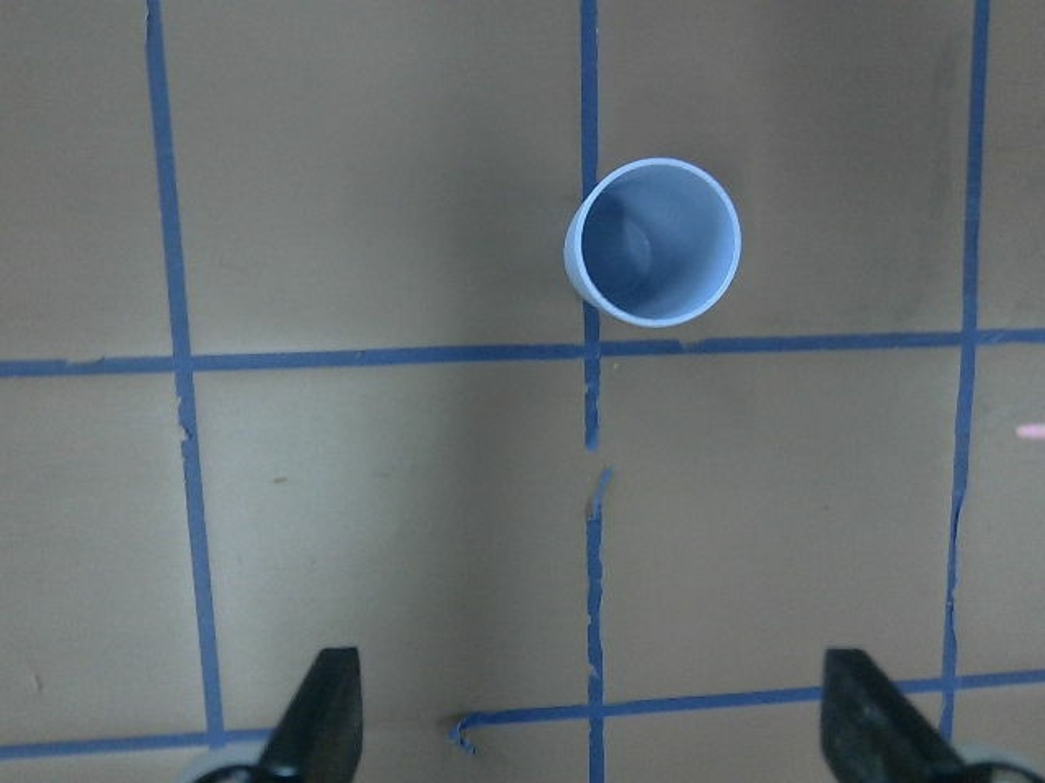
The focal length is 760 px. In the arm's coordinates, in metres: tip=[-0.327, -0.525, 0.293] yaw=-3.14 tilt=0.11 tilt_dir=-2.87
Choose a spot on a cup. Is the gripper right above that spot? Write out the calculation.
Cup: pixel (650, 253)
Where the gripper would land: (498, 446)
Gap right in the picture ≈ 0.095 m
Gap up in the picture ≈ 0.116 m
Picture right, in the arm's axes = (cos(yaw), sin(yaw)) = (cos(-3.14), sin(-3.14)) = (-1.000, -0.002)
Picture up, in the arm's axes = (-sin(yaw), cos(yaw)) = (0.002, -1.000)
Move = gap right · picture right + gap up · picture up = 0.095 · (-1.000, -0.002) + 0.116 · (0.002, -1.000) = (-0.095, -0.116) m
Target = tip + move = (-0.327, -0.525) + (-0.095, -0.116) = (-0.422, -0.641) m
Length of the move = √((-0.095)² + (-0.116)²) = 0.150 m
Lined up (within 0.02 m)? 0.150 ≥ 0.02, so no
